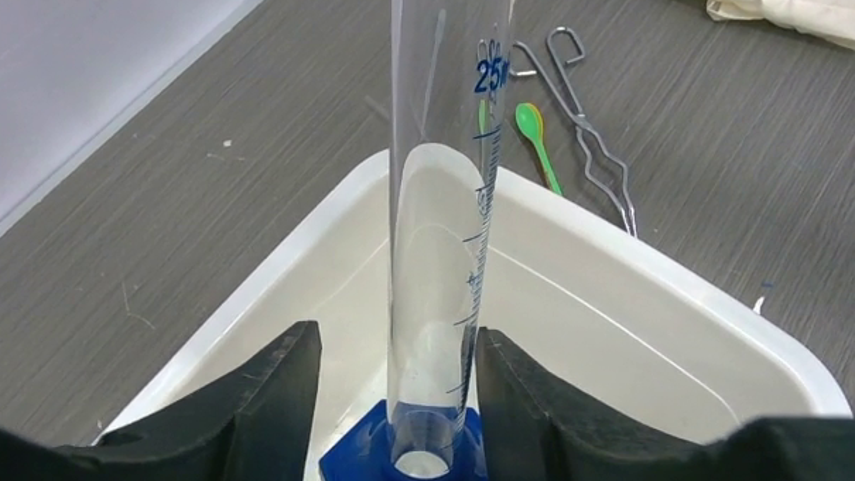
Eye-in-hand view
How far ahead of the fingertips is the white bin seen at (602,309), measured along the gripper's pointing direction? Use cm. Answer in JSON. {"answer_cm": 7.5}
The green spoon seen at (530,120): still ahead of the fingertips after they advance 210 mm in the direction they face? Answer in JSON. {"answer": true}
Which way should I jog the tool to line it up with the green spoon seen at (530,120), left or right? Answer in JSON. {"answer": "right"}
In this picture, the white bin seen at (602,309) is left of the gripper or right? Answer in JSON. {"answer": "right"}
